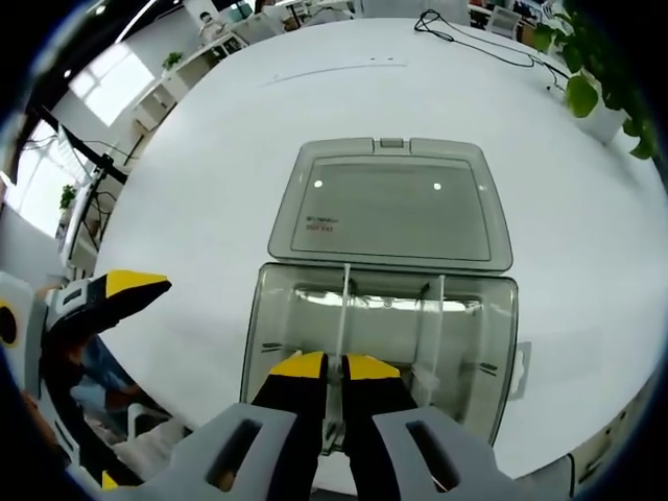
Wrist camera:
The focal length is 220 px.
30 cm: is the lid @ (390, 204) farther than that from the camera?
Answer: no
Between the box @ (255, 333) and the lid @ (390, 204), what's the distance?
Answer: Roughly 13 cm.
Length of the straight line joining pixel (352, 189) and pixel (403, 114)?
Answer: Close to 14 cm.
